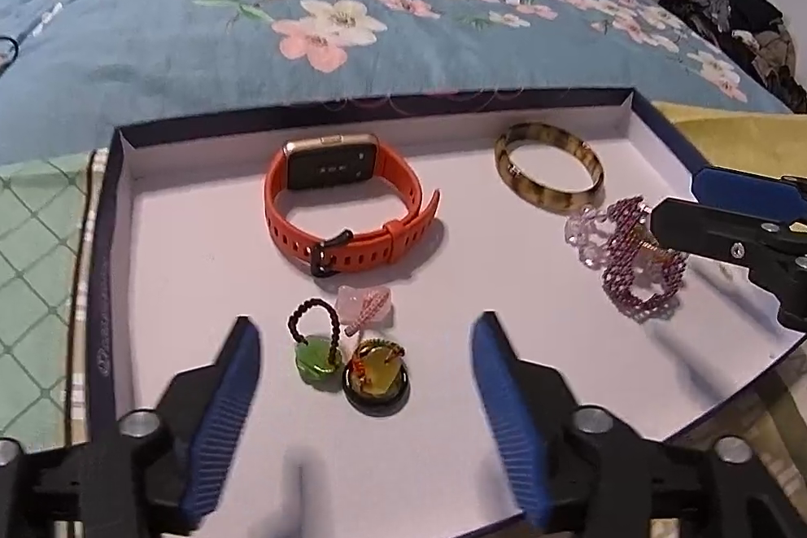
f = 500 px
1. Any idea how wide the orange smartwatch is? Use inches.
2.6
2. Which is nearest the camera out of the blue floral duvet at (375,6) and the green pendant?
green pendant
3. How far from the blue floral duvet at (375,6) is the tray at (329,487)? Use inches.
20.5
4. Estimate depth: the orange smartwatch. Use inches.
8.6
